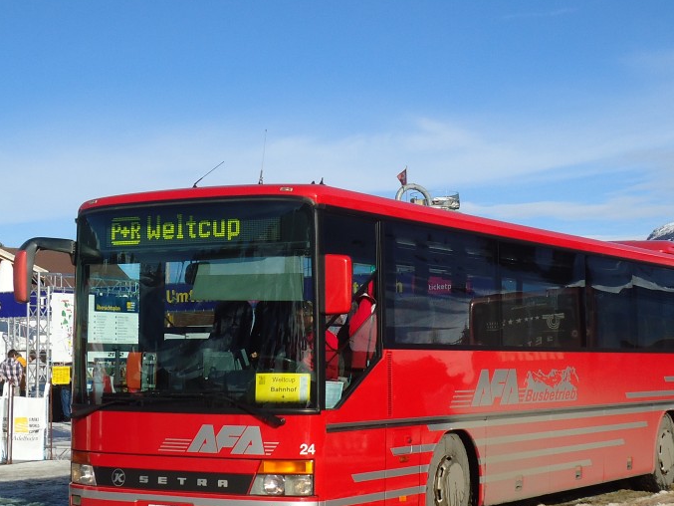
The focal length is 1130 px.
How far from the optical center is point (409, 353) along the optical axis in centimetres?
1032

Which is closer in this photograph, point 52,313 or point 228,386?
point 228,386

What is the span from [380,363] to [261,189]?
6.07 ft

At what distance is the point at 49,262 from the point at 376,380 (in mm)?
66068

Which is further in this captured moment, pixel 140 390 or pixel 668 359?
pixel 668 359

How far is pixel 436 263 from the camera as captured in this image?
10.9 metres

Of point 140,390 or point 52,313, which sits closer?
point 140,390

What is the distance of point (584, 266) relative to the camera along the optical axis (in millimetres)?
13845

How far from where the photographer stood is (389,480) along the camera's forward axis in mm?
9984

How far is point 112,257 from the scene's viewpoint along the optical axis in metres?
10.0

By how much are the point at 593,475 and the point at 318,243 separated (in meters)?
6.01

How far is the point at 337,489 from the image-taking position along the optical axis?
30.6 feet

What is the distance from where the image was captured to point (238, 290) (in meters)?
9.34

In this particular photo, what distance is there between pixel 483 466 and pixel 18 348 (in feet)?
63.3

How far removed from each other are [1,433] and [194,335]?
39.4 feet

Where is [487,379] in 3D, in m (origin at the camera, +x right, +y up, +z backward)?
(1.53, -1.28, -11.44)

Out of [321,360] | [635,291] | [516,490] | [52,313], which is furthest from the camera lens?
[52,313]

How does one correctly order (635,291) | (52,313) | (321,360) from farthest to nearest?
(52,313) → (635,291) → (321,360)

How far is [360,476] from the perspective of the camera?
9.63 m

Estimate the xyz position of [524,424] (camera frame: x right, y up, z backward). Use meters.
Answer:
(2.01, -1.84, -12.07)

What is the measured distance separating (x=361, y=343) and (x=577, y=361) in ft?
14.9

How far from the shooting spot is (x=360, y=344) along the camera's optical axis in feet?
31.9

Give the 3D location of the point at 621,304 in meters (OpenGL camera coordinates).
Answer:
(3.68, -0.67, -14.63)
